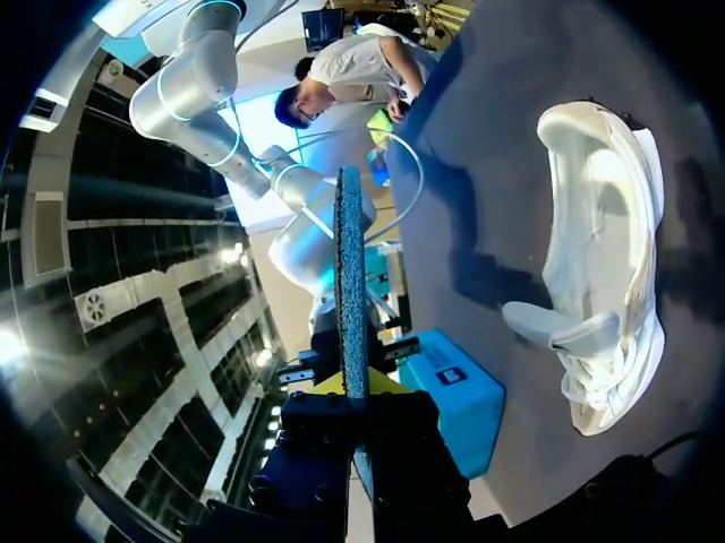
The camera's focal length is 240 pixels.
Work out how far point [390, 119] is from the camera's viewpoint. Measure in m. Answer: approximately 1.45 m
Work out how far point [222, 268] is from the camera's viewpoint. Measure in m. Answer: approximately 5.37 m
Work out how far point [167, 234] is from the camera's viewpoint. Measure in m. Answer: approximately 3.63 m
